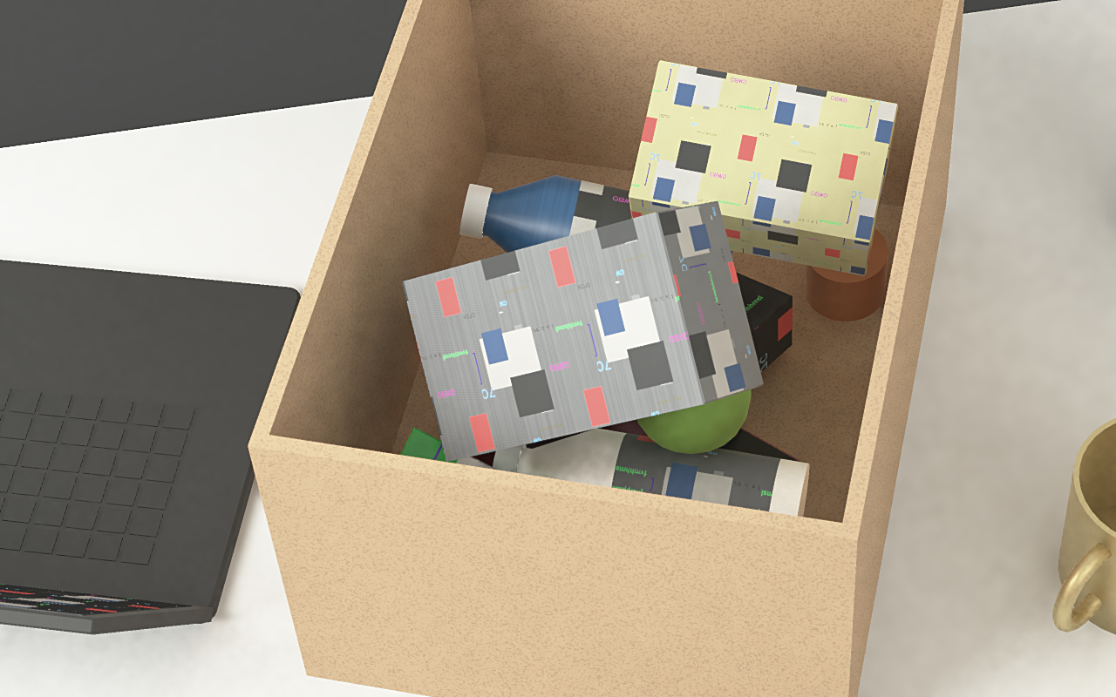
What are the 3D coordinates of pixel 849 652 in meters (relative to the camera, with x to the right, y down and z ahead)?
(0.146, 0.152, 1.340)

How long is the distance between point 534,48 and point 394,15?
1.047 ft

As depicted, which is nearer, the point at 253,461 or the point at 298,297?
the point at 253,461

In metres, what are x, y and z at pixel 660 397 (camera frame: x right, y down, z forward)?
(0.050, 0.024, 1.322)

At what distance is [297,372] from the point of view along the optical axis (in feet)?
4.43

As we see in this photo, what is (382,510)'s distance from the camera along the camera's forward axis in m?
1.33

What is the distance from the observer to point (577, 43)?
63.49 inches

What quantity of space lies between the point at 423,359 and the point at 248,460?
0.21 metres

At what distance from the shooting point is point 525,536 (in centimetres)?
132.2

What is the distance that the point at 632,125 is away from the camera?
1660mm

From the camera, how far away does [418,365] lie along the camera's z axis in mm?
1608

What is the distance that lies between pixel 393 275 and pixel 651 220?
9.82 inches

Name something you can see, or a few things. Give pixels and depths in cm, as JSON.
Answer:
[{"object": "box", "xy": [583, 332], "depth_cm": 134.1}]

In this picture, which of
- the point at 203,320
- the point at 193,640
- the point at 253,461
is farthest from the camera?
the point at 203,320

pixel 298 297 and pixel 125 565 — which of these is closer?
pixel 125 565

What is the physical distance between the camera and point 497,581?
1362mm

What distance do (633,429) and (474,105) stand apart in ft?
0.80

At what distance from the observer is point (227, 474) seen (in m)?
1.56
